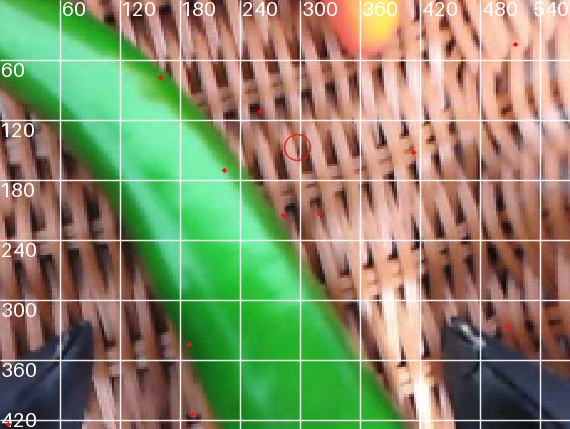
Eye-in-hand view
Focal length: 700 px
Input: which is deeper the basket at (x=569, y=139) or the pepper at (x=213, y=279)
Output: the basket
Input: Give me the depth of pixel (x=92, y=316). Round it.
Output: about 14 cm
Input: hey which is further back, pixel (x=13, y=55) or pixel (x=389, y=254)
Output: pixel (x=389, y=254)
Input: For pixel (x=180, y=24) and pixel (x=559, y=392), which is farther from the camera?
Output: pixel (x=180, y=24)
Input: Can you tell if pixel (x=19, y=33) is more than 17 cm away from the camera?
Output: nope
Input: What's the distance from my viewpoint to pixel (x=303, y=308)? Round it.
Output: about 12 cm
